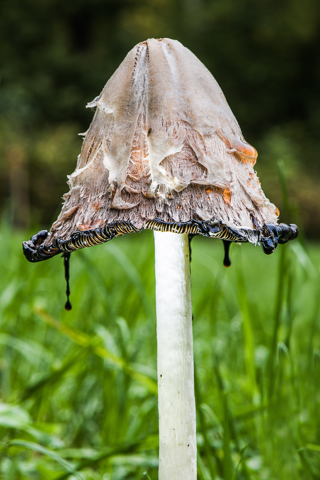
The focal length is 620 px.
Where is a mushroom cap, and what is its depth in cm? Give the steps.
Position in the image: (162, 161)
Edges: (23, 244), (240, 130)
Size in the image = sqrt((240 - 23)^2 + (244 - 130)^2) = 245 px
Real size: about 5.0 cm
Depth = focal length * real size / size in the image = 620 * 5.0 / 245 = 12.7 cm
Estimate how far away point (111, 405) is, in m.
0.195
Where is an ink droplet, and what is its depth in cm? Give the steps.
Position in the image: (67, 279)
Edges: (66, 252), (68, 310)
Size in the image = sqrt((68 - 66)^2 + (310 - 252)^2) = 58 px
Real size: about 1.4 cm
Depth = focal length * real size / size in the image = 620 * 1.4 / 58 = 15.0 cm
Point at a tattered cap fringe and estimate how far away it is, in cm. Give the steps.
Position in the image: (157, 224)
Edges: (23, 244), (297, 230)
Size in the image = sqrt((297 - 23)^2 + (244 - 230)^2) = 274 px
Real size: about 5.4 cm
Depth = focal length * real size / size in the image = 620 * 5.4 / 274 = 12.2 cm
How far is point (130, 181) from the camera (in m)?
0.123
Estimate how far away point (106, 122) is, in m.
0.129
